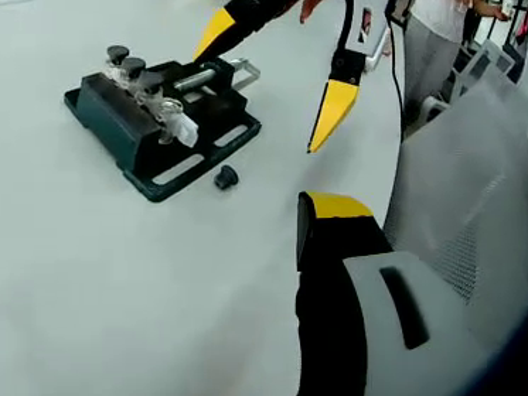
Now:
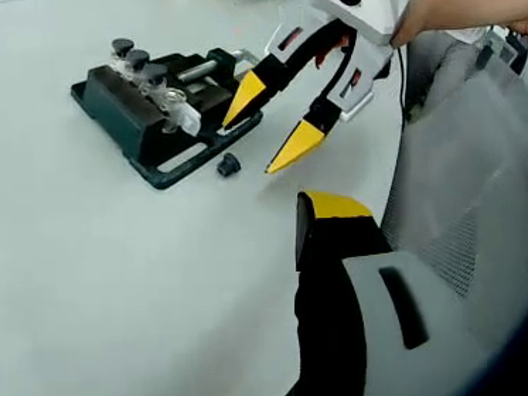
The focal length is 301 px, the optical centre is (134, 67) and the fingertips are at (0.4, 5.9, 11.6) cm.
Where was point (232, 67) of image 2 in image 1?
[230, 76]
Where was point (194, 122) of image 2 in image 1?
[191, 133]
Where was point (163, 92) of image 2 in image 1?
[159, 102]
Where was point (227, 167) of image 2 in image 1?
[224, 180]
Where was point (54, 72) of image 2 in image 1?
[50, 76]
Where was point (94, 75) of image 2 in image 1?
[87, 83]
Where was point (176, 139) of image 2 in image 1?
[172, 150]
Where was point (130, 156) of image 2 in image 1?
[125, 167]
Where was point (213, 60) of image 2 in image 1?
[210, 69]
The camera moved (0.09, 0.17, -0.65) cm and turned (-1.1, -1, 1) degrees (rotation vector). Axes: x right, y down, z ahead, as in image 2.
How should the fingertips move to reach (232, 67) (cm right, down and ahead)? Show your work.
In image 1: (230, 76)
Lens distortion: small
Without the rotation = (230, 76) rotated by (1.1, 1, -1) degrees = (236, 69)
Disparity in x = 236 - 232 = 4 px, too small to triangulate
Depth by eye: about 30.7 cm
Right of the camera: about 10.4 cm
Down from the camera: about 0.0 cm
From the fingertips = (right, down, depth) - fingertips = (10.4, 0.0, 30.7) - (0.4, 5.9, 11.6) = (10.0, -5.9, 19.1) cm
Is that point where the fingertips would close? no
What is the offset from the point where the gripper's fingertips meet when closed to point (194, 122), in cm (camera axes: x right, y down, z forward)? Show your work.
In image 1: (191, 133)
Lens distortion: small
Without the rotation = (191, 133) rotated by (1.1, 1, -1) degrees = (197, 126)
Disparity in y = 126 - 122 = 4 px, too small to triangulate
Depth by eye: about 22.6 cm
Right of the camera = (x - centre x) * depth / focal length = (194 - 134) * 22.6 / 301 = 4.5 cm
Down from the camera = (y - centre y) * depth / focal length = (122 - 67) * 22.6 / 301 = 4.1 cm
From the fingertips = (right, down, depth) - fingertips = (4.5, 4.1, 22.6) - (0.4, 5.9, 11.6) = (4.1, -1.8, 11.0) cm
Is that point where the fingertips would close? no
